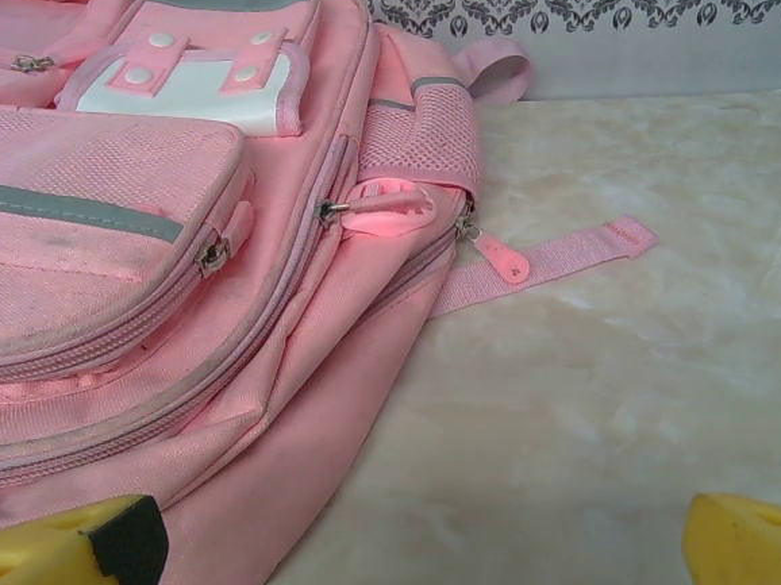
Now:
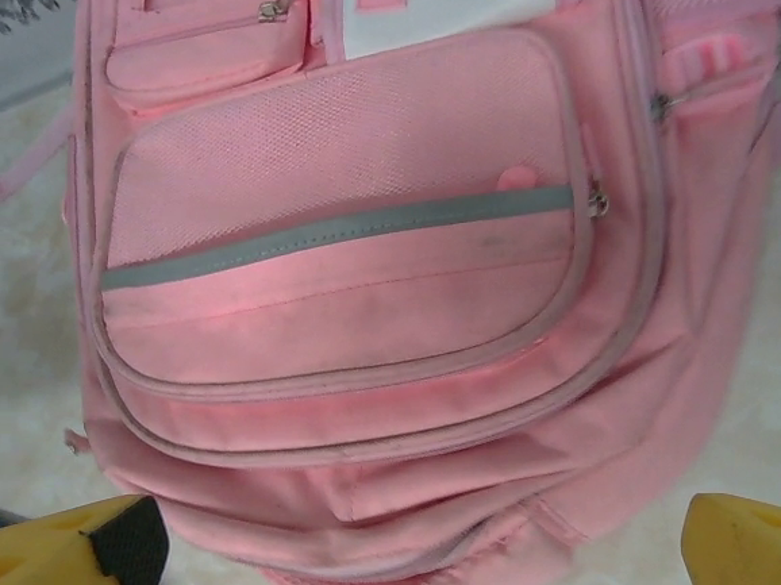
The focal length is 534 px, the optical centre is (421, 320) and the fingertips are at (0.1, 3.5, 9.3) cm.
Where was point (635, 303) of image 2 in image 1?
[208, 359]
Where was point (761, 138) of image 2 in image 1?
[429, 278]
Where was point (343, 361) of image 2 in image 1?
out of view
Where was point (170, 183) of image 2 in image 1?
out of view
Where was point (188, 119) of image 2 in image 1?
out of view
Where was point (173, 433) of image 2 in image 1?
out of view
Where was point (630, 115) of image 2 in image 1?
[293, 207]
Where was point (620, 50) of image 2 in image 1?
[310, 166]
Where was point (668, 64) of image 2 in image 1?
[354, 190]
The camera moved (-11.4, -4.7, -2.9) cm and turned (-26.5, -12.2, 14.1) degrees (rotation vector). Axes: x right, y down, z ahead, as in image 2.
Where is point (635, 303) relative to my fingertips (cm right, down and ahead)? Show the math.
In image 1: (208, 359)
Lens distortion: small
Corrected for the turn = (208, 359) rotated by (26.5, 12.2, -14.1) degrees = (309, 147)
Parallax in x = 309 - 635 = -326 px
Pixels from centre = 309 - 421 = -112 px
Depth = (focal length * move right - pixels from centre * move ahead) / parallax = (534 * (-11.4) - (-112) * (-2.9)) / (-326) = (-6087.6 - 324.8) / (-326) = -6412.4 / (-326) = 19.7 cm
Right of the camera = (x - centre x) * depth / focal length = (635 - 421) * 19.7 / 534 = 7.9 cm
Down from the camera = (y - centre y) * depth / focal length = (303 - 320) * 19.7 / 534 = -0.6 cm
From the fingertips = (right, down, depth) - fingertips = (7.9, -0.6, 19.7) - (0.1, 3.5, 9.3) = (7.8, -4.1, 10.4) cm
If I closed now, would that point be between the fingertips? no
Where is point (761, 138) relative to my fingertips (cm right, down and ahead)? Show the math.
In image 1: (429, 278)
Lens distortion: small
Corrected for the turn = (429, 278) rotated by (26.5, 12.2, -14.1) degrees = (509, -21)
Parallax in x = 509 - 761 = -252 px
Pixels from centre = 509 - 421 = 88 px
Depth = (focal length * move right - pixels from centre * move ahead) / parallax = (534 * (-11.4) - 88 * (-2.9)) / (-252) = (-6087.6 - (-255.2)) / (-252) = -5832.4 / (-252) = 23.1 cm
Right of the camera ~ 14.9 cm
Down from the camera ~ -8.0 cm
From the fingertips = (right, down, depth) - fingertips = (14.9, -8.0, 23.1) - (0.1, 3.5, 9.3) = (14.8, -11.5, 13.8) cm
If I closed now, would that point be between the fingertips? no
